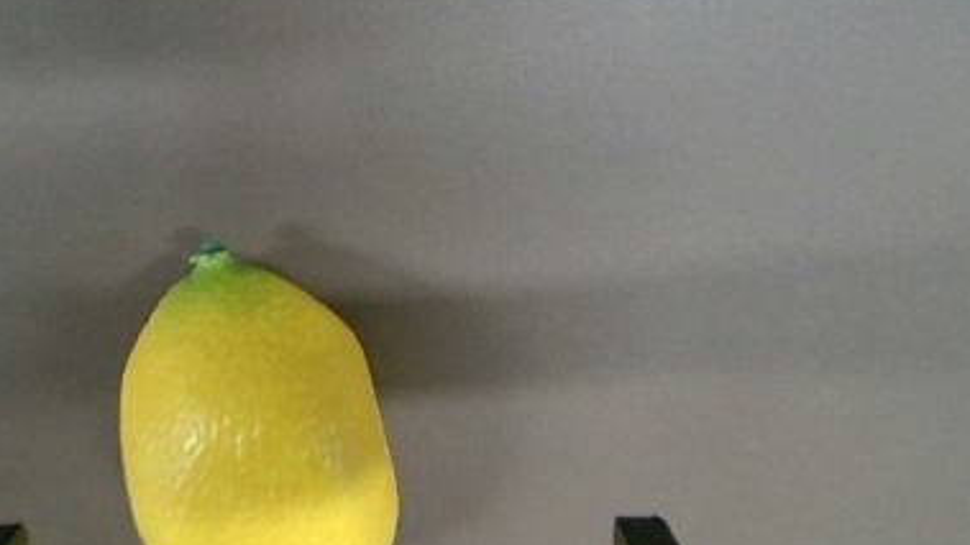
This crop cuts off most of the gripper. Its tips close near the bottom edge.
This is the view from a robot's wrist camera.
Input: In the direction the gripper is pointing, how far off is the lemon?
Output: 1.7 inches
Input: The lemon, left or right of the fingertips, and how much?
Output: 0.6 inches left
